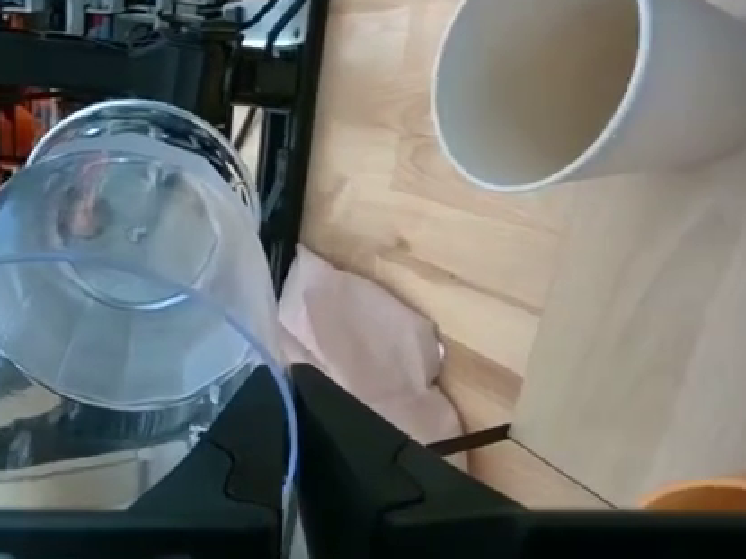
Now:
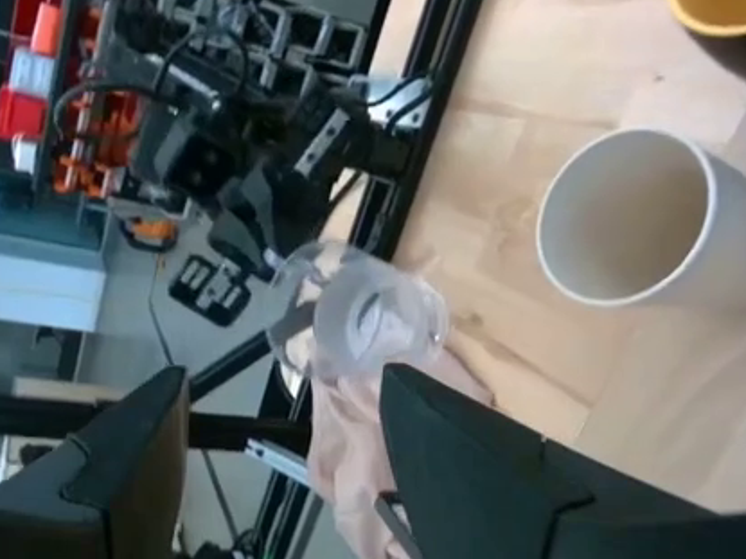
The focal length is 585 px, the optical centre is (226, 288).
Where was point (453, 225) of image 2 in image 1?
[359, 144]
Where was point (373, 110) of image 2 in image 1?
[248, 31]
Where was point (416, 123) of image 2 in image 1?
[298, 38]
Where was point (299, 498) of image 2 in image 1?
hidden
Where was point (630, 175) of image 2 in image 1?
[533, 17]
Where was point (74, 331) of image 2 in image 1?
hidden
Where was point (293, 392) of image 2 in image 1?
hidden
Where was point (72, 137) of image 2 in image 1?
out of view
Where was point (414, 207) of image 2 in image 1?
[316, 134]
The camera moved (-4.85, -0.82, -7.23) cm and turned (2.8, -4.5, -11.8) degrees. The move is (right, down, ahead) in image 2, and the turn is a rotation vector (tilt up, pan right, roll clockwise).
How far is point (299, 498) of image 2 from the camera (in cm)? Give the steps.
In image 1: hidden, so can't triangulate
Estimated depth: about 77.3 cm
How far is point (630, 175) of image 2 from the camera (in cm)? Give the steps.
In image 1: (533, 17)
Lens distortion: small
Corrected for the turn = (533, 17) rotated by (-2.8, 4.5, 11.8) degrees = (636, 113)
Shift in y = 113 - 175 = -62 px
Pixels from centre = 113 - 288 = -175 px
Depth = (focal length * move down - pixels from centre * move ahead) / shift = (585 * (-0.82) - (-175) * (-7.23)) / (-62) = (-479.7 - 1265.25) / (-62) = -1744.95 / (-62) = 28.1 cm
